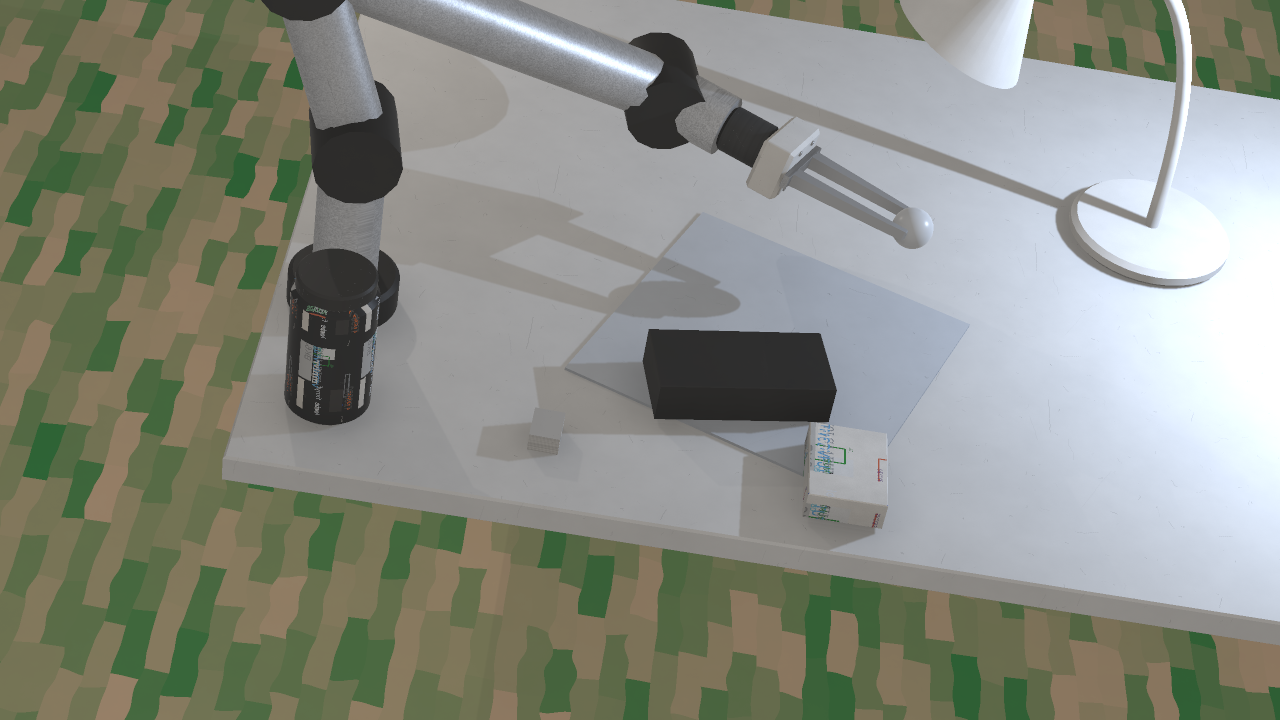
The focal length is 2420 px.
Would you say the ball at pixel [914, 227] lies more than 5 m from where the camera is?
=> No
Judge whether pixel [97, 429] lies more than 2 m away from the camera.
=> Yes
Estimate the distance between the camera and the box at pixel [738, 376].
=> 2.08 m
Determine whether the jar at pixel [332, 336] is positioned at a distance of less than 0.95 m from the camera.
=> No
Work out which of pixel [102, 526] and pixel [79, 17] is closer to the camera.
=> Pixel [102, 526]
